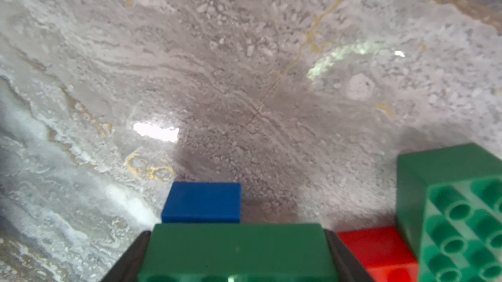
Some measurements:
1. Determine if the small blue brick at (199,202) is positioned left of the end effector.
Yep.
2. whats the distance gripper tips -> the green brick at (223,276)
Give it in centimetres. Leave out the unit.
2.0
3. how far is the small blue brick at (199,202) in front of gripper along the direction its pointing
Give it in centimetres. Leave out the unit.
1.2
